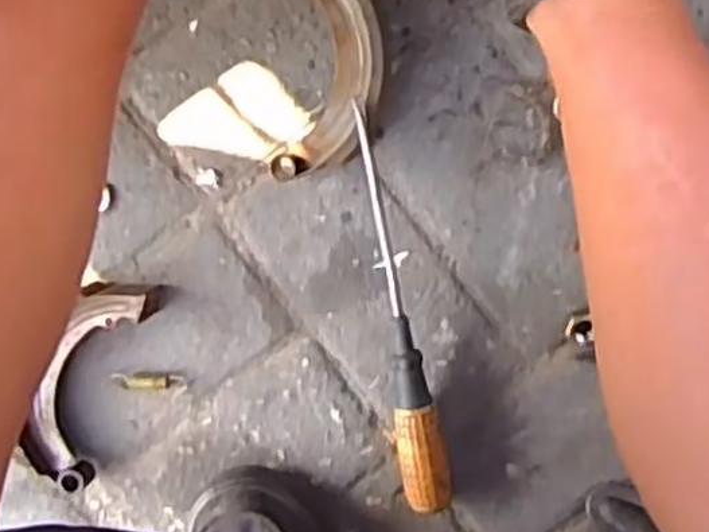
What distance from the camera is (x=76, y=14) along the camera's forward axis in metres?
0.236

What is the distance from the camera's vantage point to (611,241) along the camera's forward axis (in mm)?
295

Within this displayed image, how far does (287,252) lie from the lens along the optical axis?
58.4 centimetres

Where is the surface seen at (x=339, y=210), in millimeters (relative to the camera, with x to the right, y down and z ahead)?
(-8, -35, 576)

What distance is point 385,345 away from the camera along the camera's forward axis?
57.8cm

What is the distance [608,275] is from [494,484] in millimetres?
318

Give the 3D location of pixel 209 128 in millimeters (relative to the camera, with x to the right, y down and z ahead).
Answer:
(-90, -86, 580)

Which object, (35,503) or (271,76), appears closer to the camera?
(271,76)

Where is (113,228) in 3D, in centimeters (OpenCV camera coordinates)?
(-15.2, -2.4, 59.7)

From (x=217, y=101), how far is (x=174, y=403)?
19.6 cm

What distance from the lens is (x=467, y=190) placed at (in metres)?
0.557

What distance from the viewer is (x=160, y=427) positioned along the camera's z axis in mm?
614

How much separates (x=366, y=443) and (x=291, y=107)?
8.56 inches

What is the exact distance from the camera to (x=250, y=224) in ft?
1.918

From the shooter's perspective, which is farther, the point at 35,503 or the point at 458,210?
the point at 35,503

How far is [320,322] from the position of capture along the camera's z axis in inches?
23.10

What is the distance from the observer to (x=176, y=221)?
1.939 feet

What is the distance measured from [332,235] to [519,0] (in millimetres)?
310

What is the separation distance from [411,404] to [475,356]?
0.173 feet

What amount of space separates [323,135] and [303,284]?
9.6 centimetres
